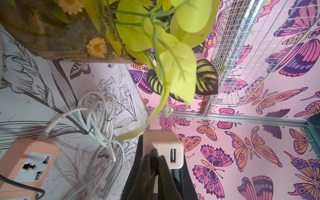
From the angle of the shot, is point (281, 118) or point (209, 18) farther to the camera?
point (281, 118)

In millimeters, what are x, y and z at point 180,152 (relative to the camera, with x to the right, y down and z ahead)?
(24, 49, 107)

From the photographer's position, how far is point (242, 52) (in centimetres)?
39.5

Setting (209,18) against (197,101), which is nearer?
(209,18)

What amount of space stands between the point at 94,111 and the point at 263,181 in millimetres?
825

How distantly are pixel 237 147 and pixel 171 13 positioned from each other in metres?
0.797

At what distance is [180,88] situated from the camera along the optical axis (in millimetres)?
93

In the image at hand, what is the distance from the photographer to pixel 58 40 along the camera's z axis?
0.479ft

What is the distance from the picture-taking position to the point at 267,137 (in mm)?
647

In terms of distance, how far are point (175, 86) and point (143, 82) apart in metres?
0.519

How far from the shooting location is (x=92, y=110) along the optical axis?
0.877ft

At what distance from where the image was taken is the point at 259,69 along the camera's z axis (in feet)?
1.440

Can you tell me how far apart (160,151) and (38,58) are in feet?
0.768

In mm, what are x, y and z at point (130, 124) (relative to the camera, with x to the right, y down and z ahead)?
(-116, 120, 540)

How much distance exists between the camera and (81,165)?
0.893 feet

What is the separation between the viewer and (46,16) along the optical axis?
4.97 inches

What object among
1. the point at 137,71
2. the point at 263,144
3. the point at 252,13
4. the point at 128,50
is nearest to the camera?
the point at 128,50

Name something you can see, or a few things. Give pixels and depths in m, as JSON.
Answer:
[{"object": "free USB port", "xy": [171, 155], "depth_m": 0.106}]
